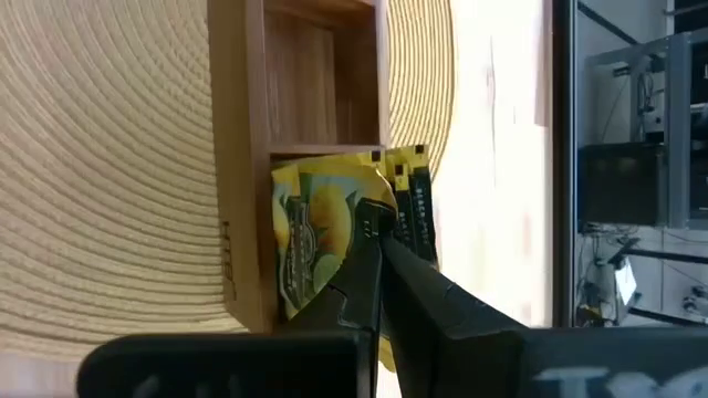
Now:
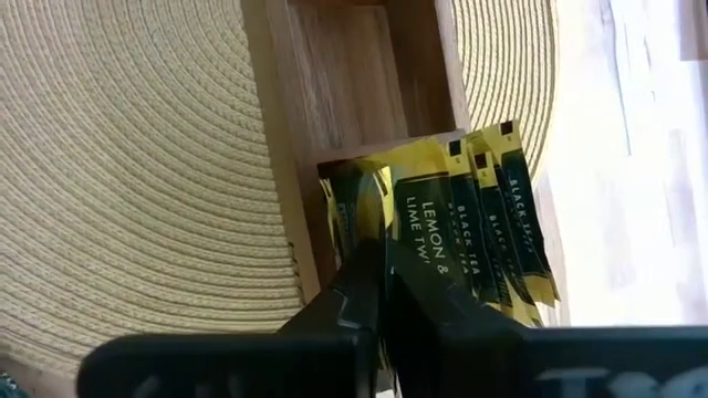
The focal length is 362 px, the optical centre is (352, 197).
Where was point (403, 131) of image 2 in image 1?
[333, 137]
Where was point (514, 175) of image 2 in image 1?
[421, 185]
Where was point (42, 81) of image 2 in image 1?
out of view
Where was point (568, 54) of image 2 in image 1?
[462, 102]
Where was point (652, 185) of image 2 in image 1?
[508, 214]
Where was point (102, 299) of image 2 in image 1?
[19, 259]
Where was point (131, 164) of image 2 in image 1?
[73, 126]
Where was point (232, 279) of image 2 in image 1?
[162, 252]
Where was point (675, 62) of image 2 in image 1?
[531, 124]
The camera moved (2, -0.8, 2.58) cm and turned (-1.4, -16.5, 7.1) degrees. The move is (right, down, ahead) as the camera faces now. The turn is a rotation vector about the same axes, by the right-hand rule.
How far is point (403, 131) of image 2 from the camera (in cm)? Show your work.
Match in image 1: (333, 137)
Lens distortion: small
Corrected for the turn = (333, 137) rotated by (1.4, 16.5, -7.1) degrees = (431, 123)
Shift in x = 431 − 403 = 28 px
Pixels from centre = 431 − 352 = 79 px
Depth = (focal length × move right − pixels from centre × move ahead) ÷ shift = (362 × 2 − 79 × 2.58) ÷ 28 = (724 − 203.82) ÷ 28 = 520.18 ÷ 28 = 18.6 cm
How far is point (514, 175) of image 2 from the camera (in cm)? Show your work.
Match in image 1: (421, 185)
Lens distortion: small
Corrected for the turn = (421, 185) rotated by (1.4, 16.5, -7.1) degrees = (536, 158)
Shift in x = 536 − 514 = 22 px
Pixels from centre = 536 − 352 = 184 px
Depth = (focal length × move right − pixels from centre × move ahead) ÷ shift = (362 × 2 − 184 × 2.58) ÷ 22 = (724 − 474.72) ÷ 22 = 249.28 ÷ 22 = 11.3 cm
